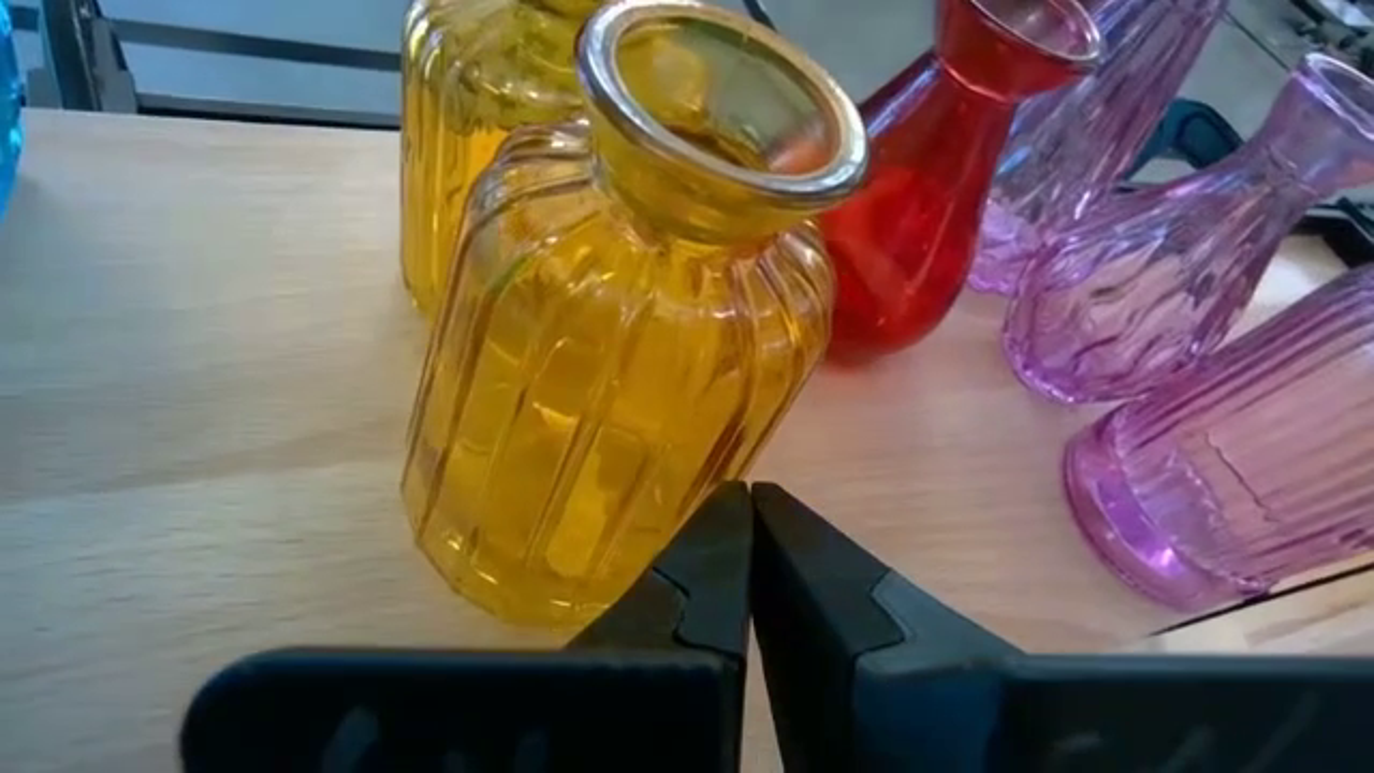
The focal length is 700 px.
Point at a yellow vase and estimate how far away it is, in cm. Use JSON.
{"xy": [612, 368], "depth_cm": 9.7}
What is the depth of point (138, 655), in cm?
12.3
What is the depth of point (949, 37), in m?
0.15
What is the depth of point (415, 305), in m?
0.18
